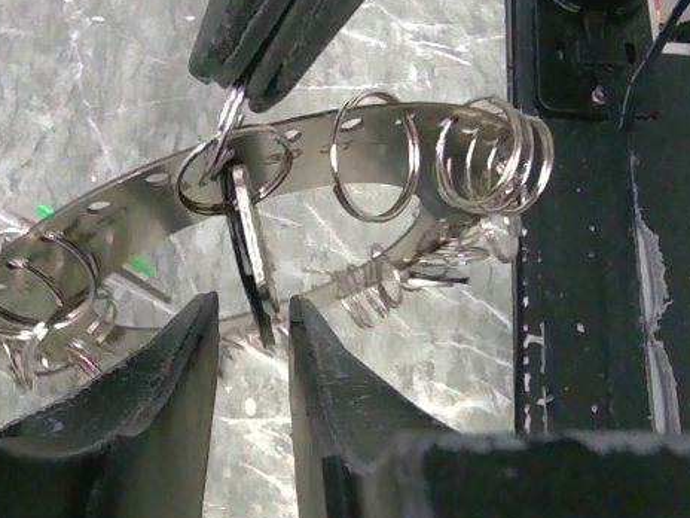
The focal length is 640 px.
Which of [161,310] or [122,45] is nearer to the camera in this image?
[161,310]

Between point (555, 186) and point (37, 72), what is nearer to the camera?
point (555, 186)

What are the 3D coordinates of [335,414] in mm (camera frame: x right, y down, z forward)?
(-1, 19, 81)

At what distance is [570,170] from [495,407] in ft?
0.472

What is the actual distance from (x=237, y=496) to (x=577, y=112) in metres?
0.287

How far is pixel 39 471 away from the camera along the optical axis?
0.135ft

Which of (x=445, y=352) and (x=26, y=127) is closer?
(x=445, y=352)

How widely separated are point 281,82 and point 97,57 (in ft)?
1.275

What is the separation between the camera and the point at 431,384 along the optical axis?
13.37 inches

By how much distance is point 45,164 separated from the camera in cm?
38.6

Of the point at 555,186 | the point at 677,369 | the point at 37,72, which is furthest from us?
the point at 37,72

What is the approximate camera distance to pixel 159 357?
0.329 feet

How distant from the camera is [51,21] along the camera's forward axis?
0.428 meters

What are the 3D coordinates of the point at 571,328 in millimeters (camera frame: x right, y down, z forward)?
(117, 36, 350)

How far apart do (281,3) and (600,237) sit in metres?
0.328

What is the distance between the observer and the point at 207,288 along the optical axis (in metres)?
0.357

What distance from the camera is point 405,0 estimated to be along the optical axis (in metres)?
0.432

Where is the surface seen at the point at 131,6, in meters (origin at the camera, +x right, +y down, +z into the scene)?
(-0.150, -0.178, 0.432)

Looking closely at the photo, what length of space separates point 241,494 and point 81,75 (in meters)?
0.286

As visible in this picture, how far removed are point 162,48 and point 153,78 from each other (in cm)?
2.5

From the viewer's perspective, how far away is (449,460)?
0.112ft

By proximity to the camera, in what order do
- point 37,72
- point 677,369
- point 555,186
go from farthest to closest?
point 37,72 → point 555,186 → point 677,369

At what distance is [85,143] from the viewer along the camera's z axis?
39.2cm
